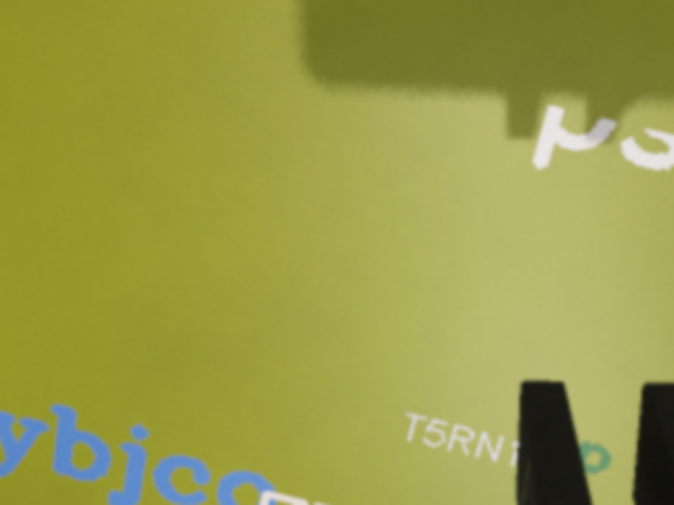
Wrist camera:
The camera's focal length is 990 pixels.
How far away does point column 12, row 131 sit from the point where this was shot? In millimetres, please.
about 205 millimetres
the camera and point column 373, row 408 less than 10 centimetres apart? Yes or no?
no
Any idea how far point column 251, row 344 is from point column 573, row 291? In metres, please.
about 0.069 metres
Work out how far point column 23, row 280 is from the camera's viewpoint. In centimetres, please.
about 22.0 centimetres
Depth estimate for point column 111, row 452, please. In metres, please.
about 0.237 metres
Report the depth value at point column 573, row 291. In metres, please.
about 0.200 metres
